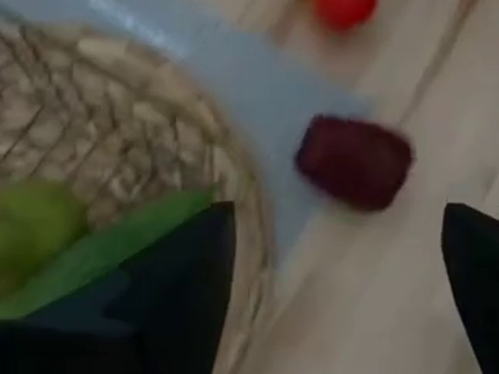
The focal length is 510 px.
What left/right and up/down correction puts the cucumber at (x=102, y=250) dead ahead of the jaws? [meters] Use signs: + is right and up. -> -0.136, -0.115
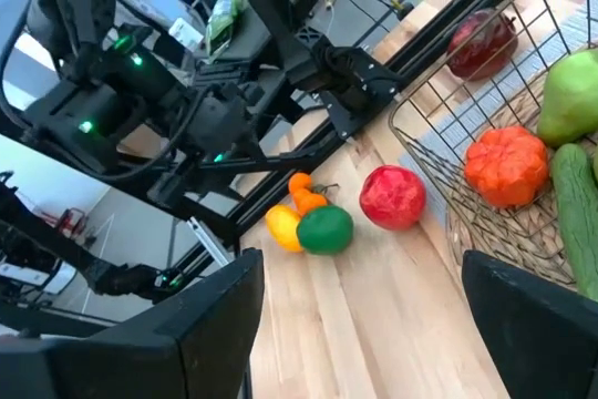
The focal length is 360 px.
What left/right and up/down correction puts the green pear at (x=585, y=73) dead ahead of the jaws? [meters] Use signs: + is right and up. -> +0.211, +0.053
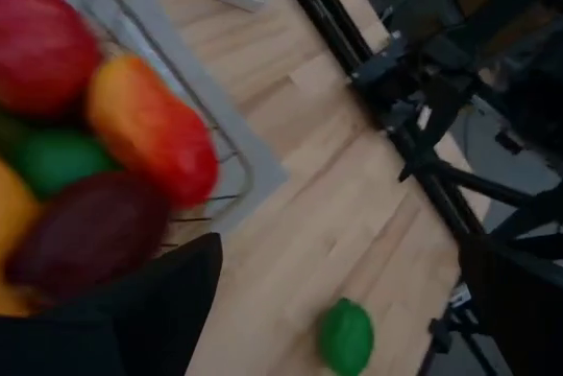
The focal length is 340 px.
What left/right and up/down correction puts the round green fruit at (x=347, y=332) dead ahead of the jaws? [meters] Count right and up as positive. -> +0.029, -0.235
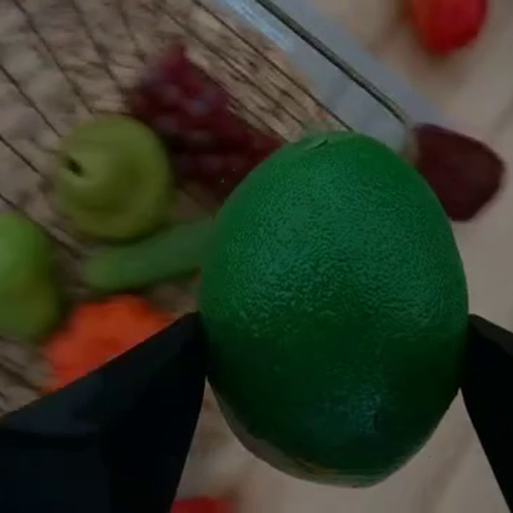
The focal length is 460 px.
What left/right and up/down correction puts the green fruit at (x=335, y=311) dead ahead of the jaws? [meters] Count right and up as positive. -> -0.002, +0.017
